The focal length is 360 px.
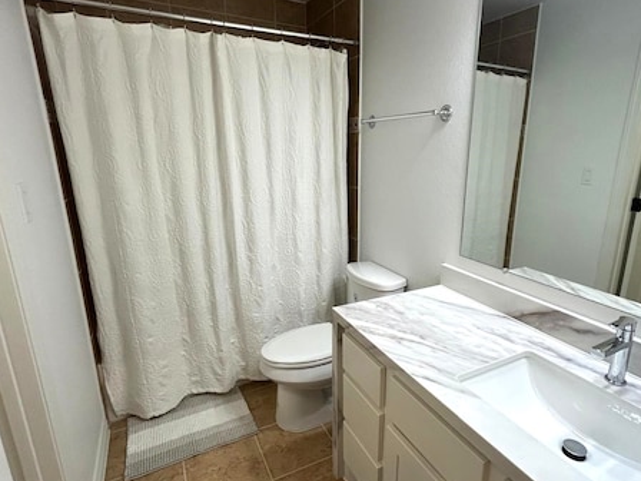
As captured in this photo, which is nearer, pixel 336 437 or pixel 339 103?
pixel 336 437

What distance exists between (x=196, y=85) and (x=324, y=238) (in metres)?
1.00

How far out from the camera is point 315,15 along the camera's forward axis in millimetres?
2318

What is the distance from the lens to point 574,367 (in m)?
0.90

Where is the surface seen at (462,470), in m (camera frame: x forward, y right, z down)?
(0.76, 0.31, 0.50)

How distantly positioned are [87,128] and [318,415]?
169 cm

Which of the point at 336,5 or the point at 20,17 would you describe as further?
the point at 336,5

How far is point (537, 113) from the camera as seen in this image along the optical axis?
113cm

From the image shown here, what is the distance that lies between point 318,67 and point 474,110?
956mm

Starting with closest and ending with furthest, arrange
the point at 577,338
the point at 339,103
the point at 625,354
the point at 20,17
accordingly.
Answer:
the point at 625,354 → the point at 577,338 → the point at 20,17 → the point at 339,103

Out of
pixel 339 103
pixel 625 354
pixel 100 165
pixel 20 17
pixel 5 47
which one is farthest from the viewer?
pixel 339 103

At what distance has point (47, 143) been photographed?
1563 millimetres

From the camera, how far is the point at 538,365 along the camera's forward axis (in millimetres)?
957

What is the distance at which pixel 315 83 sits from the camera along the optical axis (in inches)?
77.1

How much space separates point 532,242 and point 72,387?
1719 millimetres

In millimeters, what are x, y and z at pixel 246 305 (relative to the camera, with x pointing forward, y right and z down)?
(2067, -395, 363)

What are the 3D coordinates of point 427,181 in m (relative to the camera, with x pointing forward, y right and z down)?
(1.59, 0.48, -0.27)

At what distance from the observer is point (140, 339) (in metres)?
1.88

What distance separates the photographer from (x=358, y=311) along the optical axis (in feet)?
4.20

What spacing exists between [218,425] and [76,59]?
5.76ft

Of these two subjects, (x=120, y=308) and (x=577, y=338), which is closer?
(x=577, y=338)

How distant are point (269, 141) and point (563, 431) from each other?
1.70m

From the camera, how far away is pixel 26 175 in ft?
3.99
